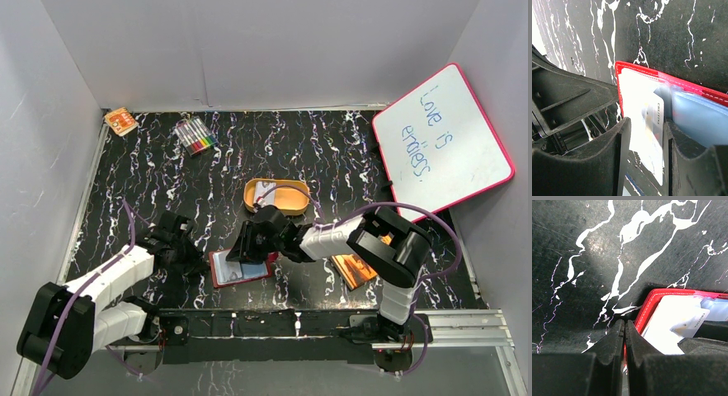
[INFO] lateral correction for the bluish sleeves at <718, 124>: right
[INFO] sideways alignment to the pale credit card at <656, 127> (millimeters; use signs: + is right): +9
